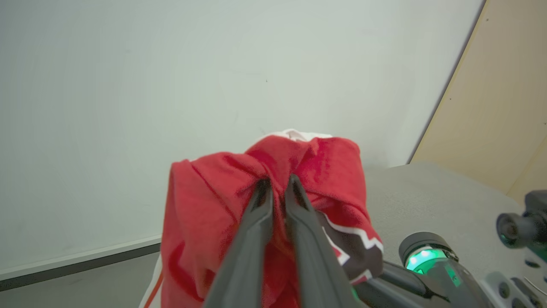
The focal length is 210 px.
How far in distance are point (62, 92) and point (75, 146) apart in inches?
4.74

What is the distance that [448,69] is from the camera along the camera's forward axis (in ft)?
4.403

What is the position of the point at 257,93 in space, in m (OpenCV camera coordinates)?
(-0.052, -0.220, 0.660)

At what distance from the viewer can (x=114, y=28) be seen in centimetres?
41.2

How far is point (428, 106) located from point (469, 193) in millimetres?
873

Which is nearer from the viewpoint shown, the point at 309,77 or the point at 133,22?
the point at 133,22

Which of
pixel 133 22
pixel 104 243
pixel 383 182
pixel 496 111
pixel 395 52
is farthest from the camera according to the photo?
pixel 496 111

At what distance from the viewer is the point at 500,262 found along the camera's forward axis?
1.503 ft

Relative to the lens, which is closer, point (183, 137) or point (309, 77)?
point (183, 137)

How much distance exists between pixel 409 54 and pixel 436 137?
0.752m

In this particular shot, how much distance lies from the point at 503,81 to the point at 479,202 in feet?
3.162

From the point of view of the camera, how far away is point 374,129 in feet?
3.728

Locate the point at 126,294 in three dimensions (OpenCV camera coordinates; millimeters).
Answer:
(-425, 377, 579)

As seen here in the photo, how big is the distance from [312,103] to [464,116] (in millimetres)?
1224

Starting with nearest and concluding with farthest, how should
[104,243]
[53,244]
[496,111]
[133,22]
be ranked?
1. [133,22]
2. [53,244]
3. [104,243]
4. [496,111]

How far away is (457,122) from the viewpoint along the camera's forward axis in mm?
1362

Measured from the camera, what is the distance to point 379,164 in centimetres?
135.3

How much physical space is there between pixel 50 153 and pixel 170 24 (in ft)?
1.281

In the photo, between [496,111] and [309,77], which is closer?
[309,77]

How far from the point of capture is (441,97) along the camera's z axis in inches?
57.65

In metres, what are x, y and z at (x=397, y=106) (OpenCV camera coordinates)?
(0.701, -0.321, 1.172)

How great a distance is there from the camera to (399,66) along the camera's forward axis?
40.27 inches

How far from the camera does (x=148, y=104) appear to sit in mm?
506
